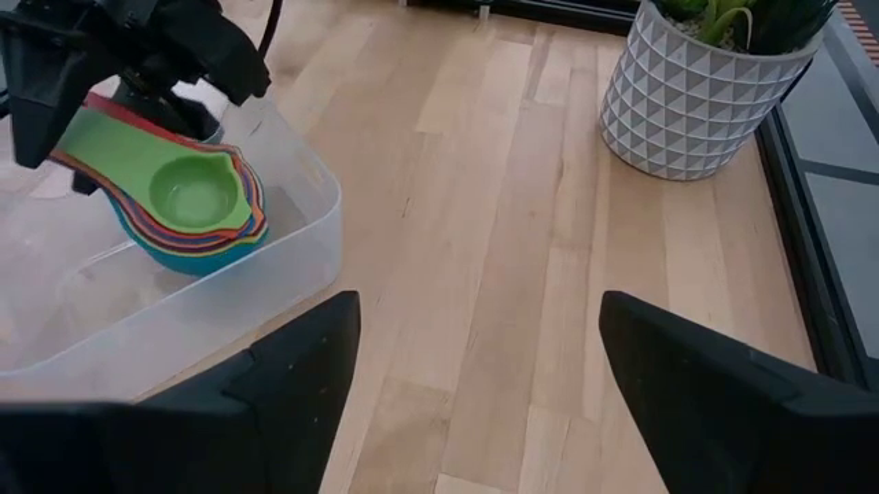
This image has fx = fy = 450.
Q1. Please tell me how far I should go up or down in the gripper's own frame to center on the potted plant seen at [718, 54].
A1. 7.3 cm up

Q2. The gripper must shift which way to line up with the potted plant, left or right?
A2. Right

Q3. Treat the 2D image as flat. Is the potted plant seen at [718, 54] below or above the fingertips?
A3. Above

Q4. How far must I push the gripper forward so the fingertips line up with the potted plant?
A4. 24.6 cm

